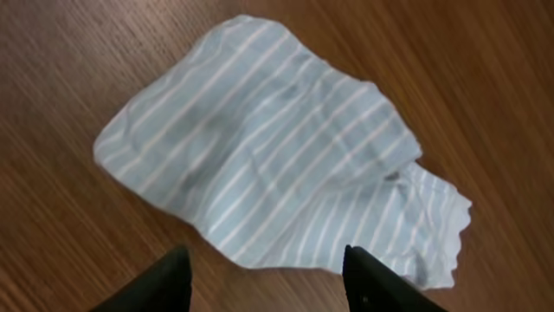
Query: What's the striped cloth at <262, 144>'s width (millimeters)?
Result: 112
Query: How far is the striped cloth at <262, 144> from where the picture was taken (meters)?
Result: 0.146
